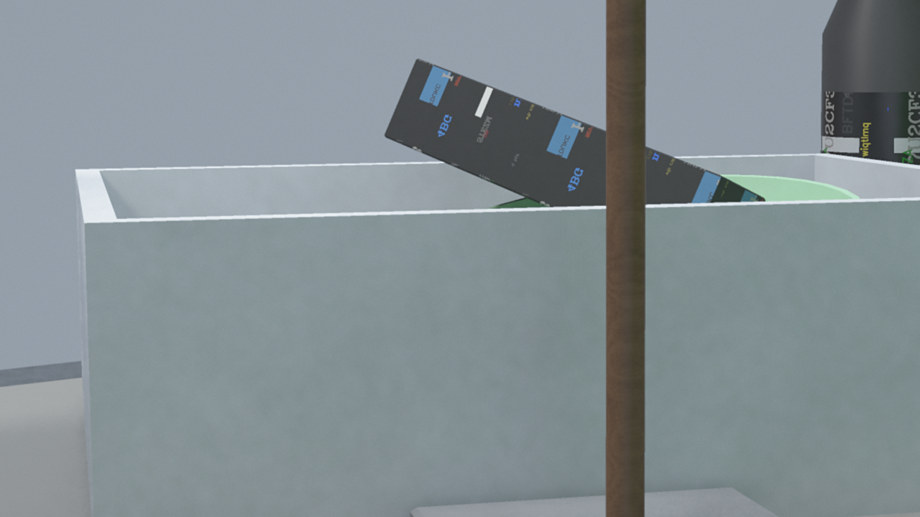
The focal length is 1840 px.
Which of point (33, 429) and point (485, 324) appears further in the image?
point (33, 429)

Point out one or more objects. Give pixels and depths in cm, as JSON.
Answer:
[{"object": "box", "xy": [532, 146], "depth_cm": 83.9}]

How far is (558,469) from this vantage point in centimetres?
67.2

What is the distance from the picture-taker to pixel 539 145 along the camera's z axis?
0.837 metres

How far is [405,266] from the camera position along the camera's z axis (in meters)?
0.652

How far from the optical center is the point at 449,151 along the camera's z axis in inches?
34.06

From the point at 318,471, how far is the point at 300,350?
1.74 inches

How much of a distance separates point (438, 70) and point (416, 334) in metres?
0.252

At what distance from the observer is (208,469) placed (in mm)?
645

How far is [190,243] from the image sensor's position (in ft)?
2.084

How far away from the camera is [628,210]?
59.7 centimetres

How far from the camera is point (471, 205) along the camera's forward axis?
0.952 metres

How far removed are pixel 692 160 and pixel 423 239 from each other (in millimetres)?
353

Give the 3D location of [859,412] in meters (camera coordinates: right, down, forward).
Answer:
(0.151, 0.058, 0.696)

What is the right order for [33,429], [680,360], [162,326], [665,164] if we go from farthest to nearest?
[33,429]
[665,164]
[680,360]
[162,326]

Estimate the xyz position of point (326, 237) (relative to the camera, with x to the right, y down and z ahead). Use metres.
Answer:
(-0.047, -0.007, 0.645)

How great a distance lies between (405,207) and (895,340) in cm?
32.0

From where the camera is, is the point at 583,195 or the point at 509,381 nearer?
the point at 509,381
